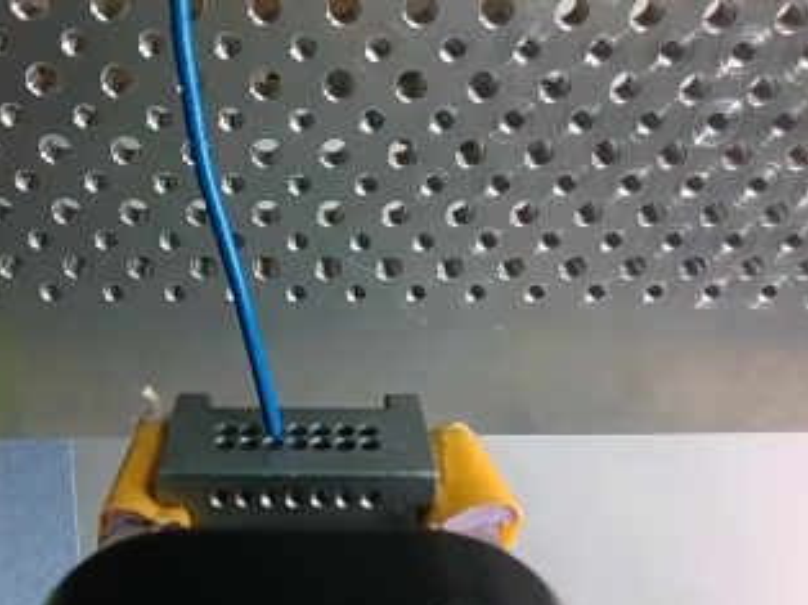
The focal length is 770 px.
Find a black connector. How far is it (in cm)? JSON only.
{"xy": [294, 462], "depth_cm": 11.8}
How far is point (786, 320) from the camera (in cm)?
27.3
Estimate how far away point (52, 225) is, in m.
0.238
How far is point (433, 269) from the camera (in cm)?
25.3
